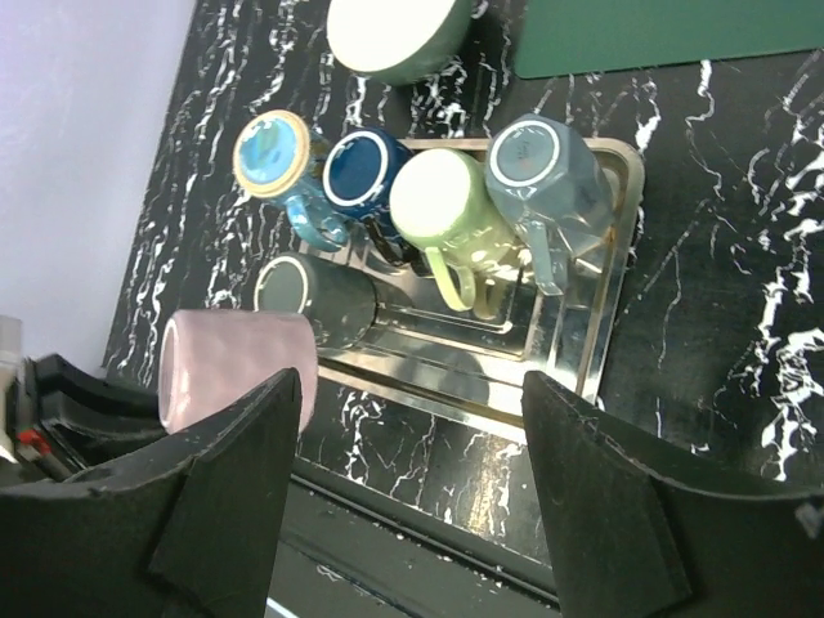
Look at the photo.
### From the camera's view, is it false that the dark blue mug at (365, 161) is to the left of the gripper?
no

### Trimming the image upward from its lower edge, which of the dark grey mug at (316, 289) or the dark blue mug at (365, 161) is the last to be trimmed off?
the dark blue mug

